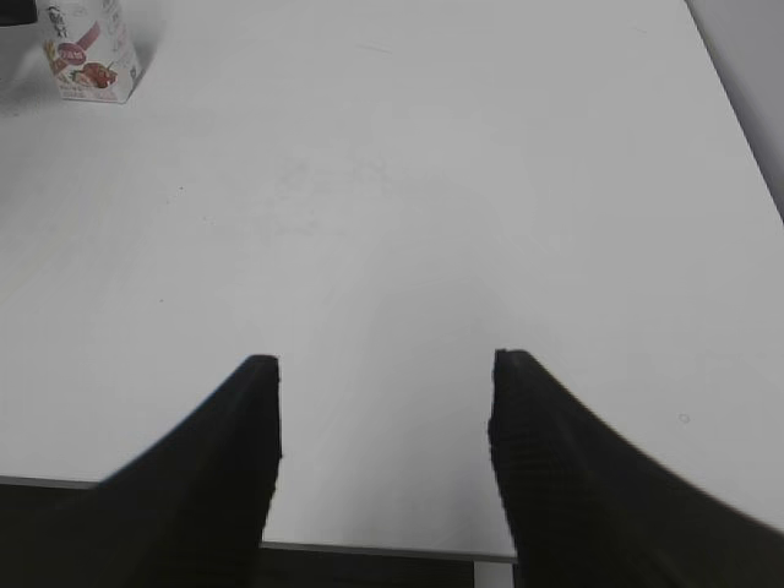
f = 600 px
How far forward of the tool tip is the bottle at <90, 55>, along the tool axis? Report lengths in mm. about 380 millimeters
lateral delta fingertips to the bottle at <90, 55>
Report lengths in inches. left 8.4 inches
